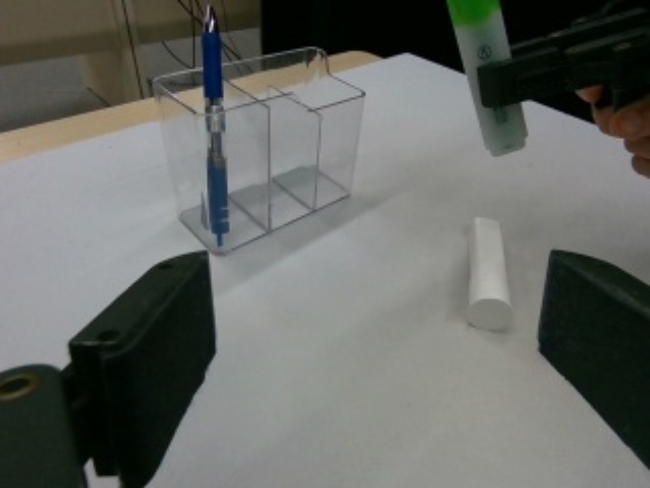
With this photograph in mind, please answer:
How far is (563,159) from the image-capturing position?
43.6cm

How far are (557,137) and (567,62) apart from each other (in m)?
0.294

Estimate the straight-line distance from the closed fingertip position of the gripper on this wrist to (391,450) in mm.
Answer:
129

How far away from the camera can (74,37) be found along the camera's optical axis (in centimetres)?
147.1

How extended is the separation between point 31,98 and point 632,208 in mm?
2309

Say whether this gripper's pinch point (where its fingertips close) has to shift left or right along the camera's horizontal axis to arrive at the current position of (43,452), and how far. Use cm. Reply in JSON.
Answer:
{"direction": "left", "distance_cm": 4.6}

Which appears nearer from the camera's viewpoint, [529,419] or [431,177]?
[529,419]

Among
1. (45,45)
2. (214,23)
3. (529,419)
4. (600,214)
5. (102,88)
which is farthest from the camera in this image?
(102,88)

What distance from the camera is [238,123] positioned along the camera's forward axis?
242 mm

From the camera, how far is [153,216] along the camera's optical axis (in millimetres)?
322

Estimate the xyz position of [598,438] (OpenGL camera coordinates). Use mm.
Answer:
(137, -97, -213)

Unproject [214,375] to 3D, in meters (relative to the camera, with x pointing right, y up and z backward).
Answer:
(-0.056, -0.067, -0.227)

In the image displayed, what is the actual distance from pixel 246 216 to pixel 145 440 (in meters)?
0.227

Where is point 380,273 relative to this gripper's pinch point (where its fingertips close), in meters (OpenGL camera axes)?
(0.022, -0.013, -0.180)

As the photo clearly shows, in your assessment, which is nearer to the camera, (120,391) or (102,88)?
(120,391)

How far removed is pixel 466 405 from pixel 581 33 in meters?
0.209

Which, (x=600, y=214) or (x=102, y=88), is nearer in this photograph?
(x=600, y=214)

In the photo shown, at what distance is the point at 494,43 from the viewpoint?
8.80 inches

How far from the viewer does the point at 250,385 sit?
22.4 centimetres

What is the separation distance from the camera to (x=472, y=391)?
0.752 ft

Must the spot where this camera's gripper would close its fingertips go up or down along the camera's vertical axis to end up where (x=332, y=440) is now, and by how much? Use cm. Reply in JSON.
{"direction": "down", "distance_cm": 8.5}

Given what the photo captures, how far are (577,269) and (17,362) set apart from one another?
255 millimetres

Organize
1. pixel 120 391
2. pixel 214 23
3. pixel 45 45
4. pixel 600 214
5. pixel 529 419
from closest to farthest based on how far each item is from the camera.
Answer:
pixel 120 391, pixel 529 419, pixel 214 23, pixel 600 214, pixel 45 45

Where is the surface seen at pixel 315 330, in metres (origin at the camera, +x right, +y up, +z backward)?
(-0.005, -0.049, -0.253)

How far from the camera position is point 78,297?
0.260 m

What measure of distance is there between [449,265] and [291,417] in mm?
153

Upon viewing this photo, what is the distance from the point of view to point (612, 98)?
9.00 inches
